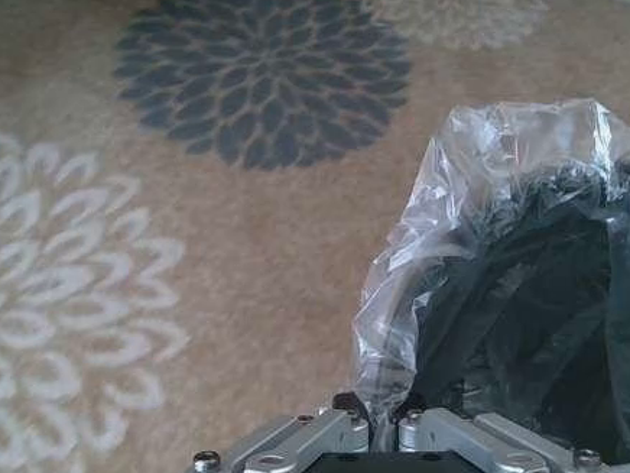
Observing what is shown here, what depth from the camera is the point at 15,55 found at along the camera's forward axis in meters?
0.711

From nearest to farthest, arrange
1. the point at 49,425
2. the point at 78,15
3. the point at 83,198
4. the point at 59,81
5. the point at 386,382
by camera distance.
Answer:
the point at 386,382 < the point at 49,425 < the point at 83,198 < the point at 59,81 < the point at 78,15

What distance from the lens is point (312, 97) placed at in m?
0.715

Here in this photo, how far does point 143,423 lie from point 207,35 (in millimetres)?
503

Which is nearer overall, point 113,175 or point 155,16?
point 113,175

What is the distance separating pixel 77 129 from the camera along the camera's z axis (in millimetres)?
654

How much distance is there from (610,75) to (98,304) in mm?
727

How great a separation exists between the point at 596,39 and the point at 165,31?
61.1cm

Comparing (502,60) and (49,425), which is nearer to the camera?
(49,425)

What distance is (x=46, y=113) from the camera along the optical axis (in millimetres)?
664

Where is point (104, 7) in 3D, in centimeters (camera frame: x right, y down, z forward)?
(-27.2, -29.6, 77.4)

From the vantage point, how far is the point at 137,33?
0.752 m

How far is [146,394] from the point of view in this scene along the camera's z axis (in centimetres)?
49.6

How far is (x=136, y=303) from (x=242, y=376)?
0.408 feet

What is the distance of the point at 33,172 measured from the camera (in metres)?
0.617

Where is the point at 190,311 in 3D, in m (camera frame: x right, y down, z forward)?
(-0.117, 0.072, 0.542)

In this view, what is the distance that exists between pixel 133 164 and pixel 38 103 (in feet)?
0.467

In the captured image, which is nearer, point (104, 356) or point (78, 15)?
point (104, 356)

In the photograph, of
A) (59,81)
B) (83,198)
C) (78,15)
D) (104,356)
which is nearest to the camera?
(104,356)

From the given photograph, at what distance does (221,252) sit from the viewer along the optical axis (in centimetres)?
58.2

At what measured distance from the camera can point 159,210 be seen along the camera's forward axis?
1.981ft

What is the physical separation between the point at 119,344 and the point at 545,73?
64.5 cm

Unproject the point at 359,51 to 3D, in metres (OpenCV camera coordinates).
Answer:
(0.060, -0.245, 0.771)
